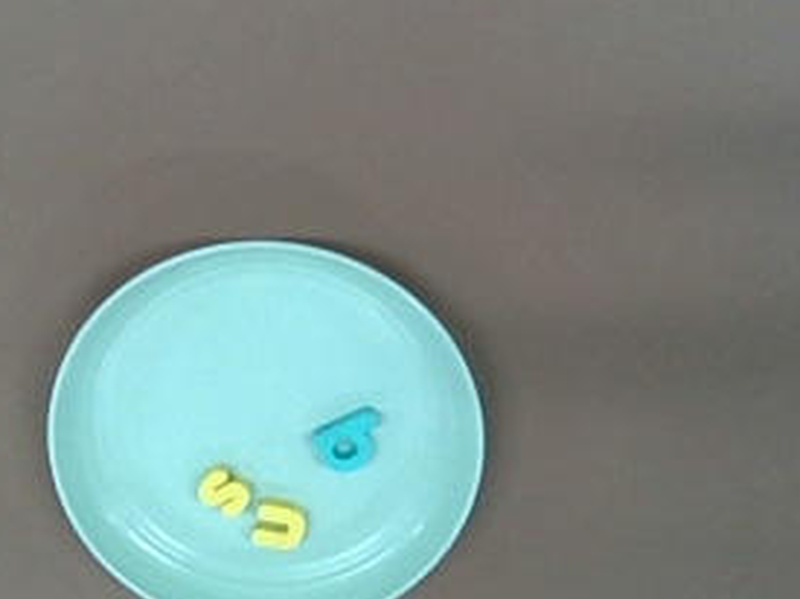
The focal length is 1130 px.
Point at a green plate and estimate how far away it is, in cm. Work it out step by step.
Position in the image: (234, 350)
Opposite edges: (50, 437), (481, 437)
Span in the image = 481 - 50 = 431 px
True span ≈ 19.6 cm
Depth = focal length * true span / span in the image = 1130 * 19.6 / 431 = 51.4 cm
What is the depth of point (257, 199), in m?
0.501
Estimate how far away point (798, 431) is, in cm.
52.5
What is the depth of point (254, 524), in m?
0.542
